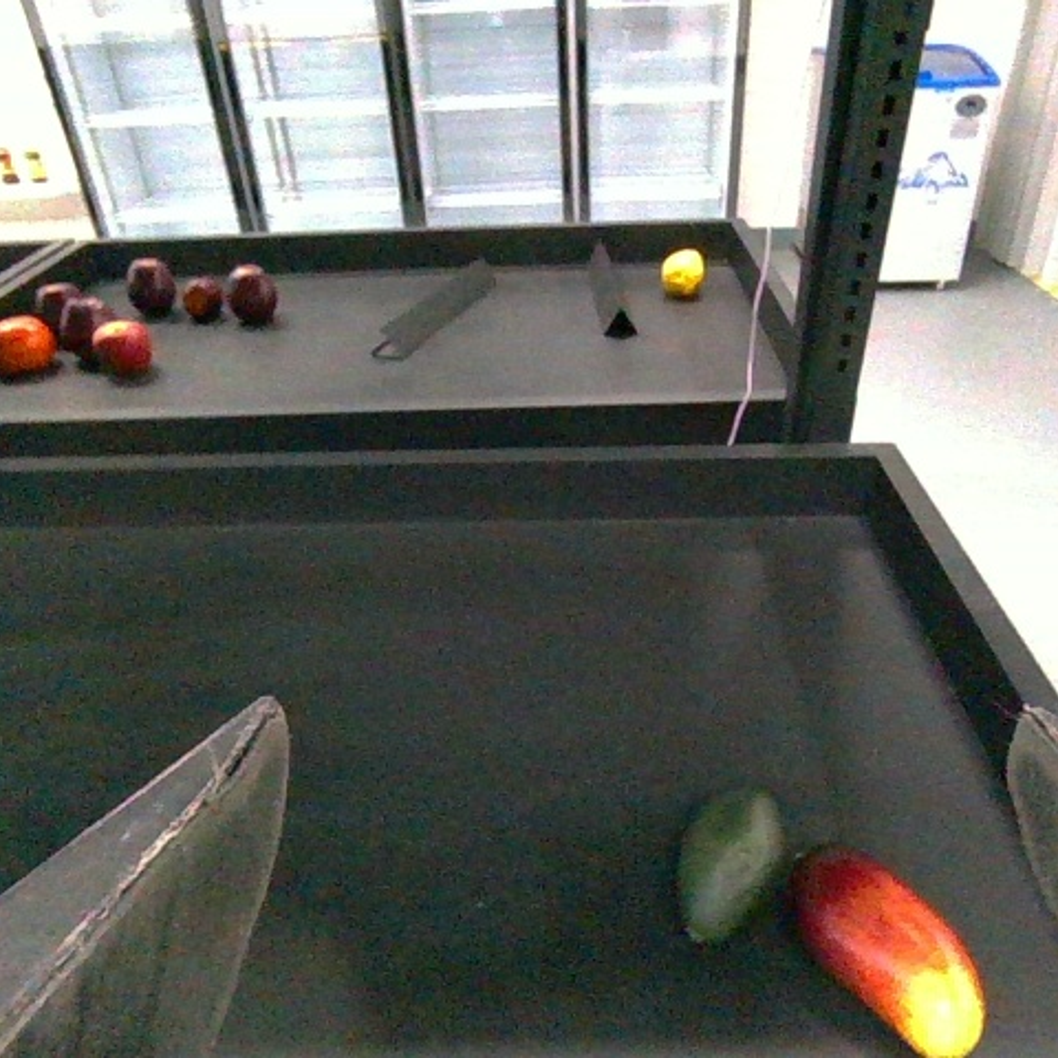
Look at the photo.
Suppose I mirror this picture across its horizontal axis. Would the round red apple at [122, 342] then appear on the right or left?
left
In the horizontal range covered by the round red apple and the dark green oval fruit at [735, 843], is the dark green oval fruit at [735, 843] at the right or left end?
right
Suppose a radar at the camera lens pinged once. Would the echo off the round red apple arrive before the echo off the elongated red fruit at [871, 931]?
no
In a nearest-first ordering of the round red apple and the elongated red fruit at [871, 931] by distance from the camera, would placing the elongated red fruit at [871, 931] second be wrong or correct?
wrong
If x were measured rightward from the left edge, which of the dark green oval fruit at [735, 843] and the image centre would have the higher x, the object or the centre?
the object
